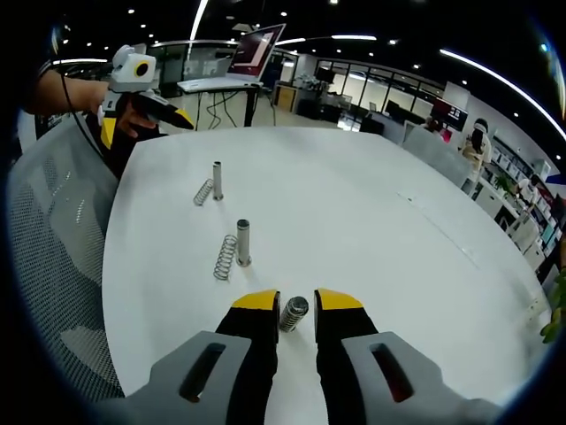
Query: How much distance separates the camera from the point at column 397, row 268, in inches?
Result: It's 8.7 inches away.
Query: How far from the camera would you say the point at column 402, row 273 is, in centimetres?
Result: Somewhere near 21.6 centimetres.
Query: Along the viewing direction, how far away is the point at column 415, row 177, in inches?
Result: The camera is 21.9 inches from the point at column 415, row 177.
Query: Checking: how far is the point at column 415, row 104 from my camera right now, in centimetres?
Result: I'd say 374.9 centimetres.
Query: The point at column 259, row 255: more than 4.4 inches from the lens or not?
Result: yes
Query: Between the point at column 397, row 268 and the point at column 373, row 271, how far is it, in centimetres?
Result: Close to 4.4 centimetres.
